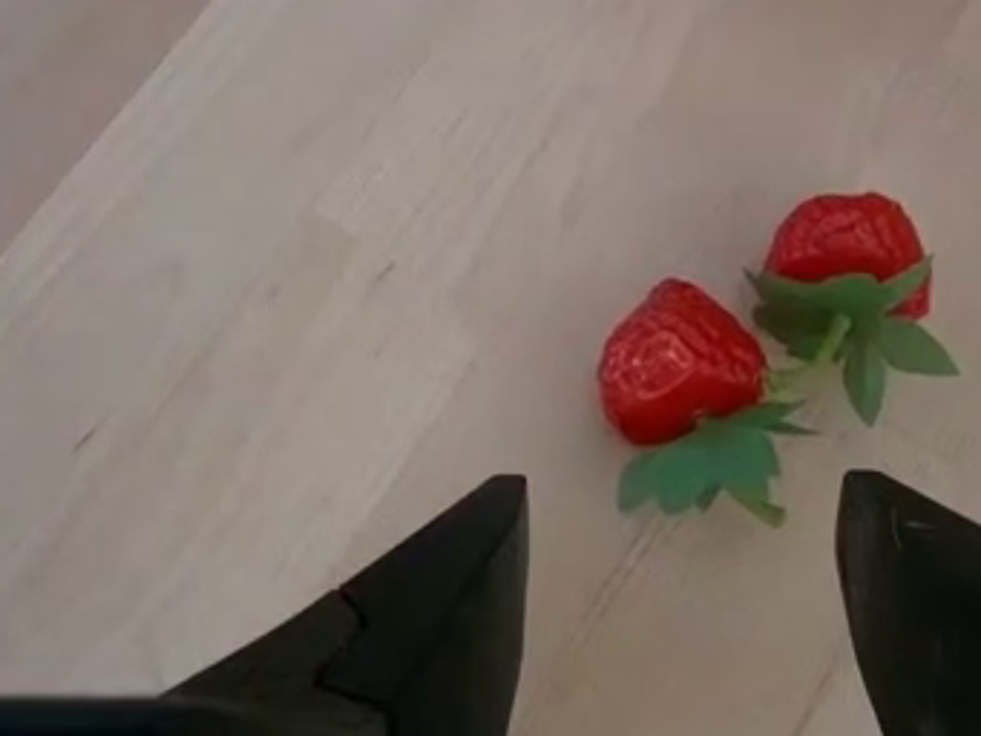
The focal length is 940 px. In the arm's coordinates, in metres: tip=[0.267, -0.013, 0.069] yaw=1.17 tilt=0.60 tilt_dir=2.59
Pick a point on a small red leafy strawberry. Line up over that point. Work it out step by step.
Small red leafy strawberry: at (691, 409)
Spot straight below the gripper: (589, 547)
Gap right in the image ≈ 0.016 m
Gap up in the image ≈ 0.023 m
Image right, in the arm's axes = (cos(yaw), sin(yaw)) = (cos(1.17), sin(1.17)) = (0.390, 0.921)
Image up, in the arm's axes = (-sin(yaw), cos(yaw)) = (-0.921, 0.390)
Move = gap right × image right + gap up × image up = 0.016 × (0.390, 0.921) + 0.023 × (-0.921, 0.390) = (-0.015, 0.024) m
Target = tip + move = (0.267, -0.013) + (-0.015, 0.024) = (0.252, 0.011) m
Distance to move = √((-0.015)² + 0.024²) = 0.028 m
Lined up to begin with (within 0.02 m)? 0.028 ≥ 0.02, so no
